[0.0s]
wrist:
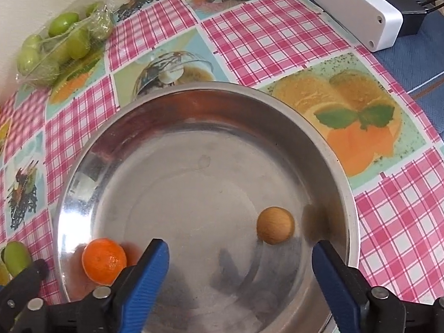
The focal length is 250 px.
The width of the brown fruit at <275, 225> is 1.0 in.
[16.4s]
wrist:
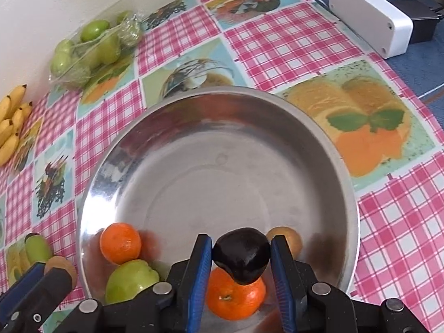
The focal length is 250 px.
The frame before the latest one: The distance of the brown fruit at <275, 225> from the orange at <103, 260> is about 5.0 in.
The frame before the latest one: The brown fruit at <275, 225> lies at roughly 6.2 in from the camera.
